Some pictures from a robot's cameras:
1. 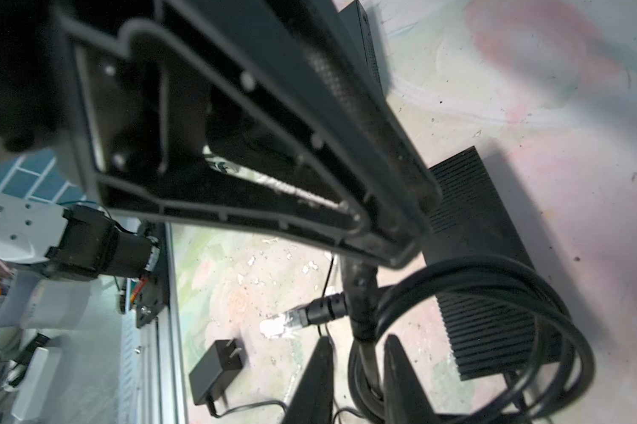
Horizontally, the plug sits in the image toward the left.
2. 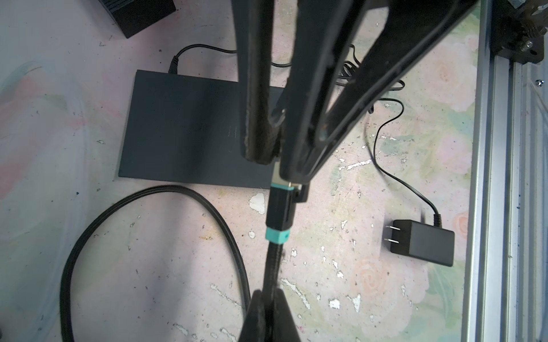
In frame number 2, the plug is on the right.
